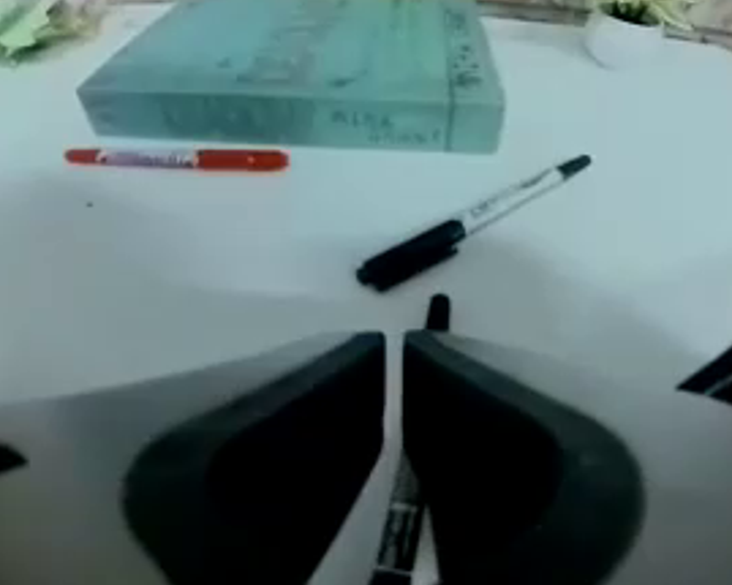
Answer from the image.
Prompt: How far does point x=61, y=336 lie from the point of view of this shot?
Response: Roughly 0.163 m.

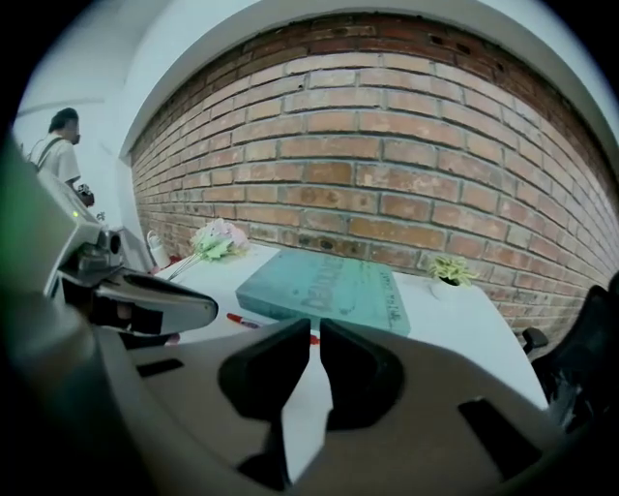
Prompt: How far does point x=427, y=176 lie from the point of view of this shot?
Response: Roughly 0.245 m.

